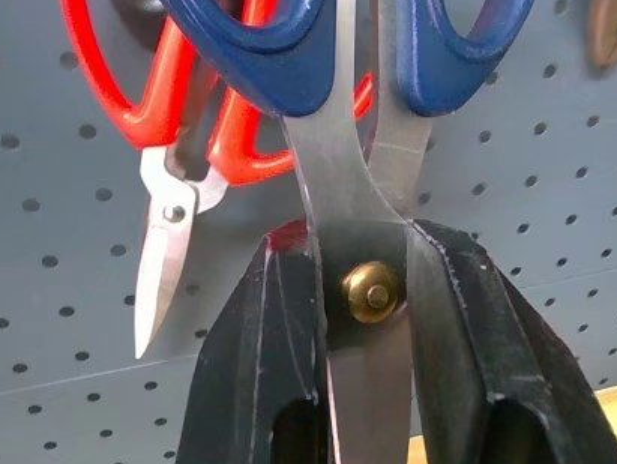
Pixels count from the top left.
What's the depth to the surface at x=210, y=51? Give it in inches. 3.1
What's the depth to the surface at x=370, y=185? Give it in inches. 3.8
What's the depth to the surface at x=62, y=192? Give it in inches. 8.1
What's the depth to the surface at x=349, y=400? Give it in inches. 4.1
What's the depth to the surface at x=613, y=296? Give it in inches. 12.0
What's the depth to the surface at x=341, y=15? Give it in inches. 3.5
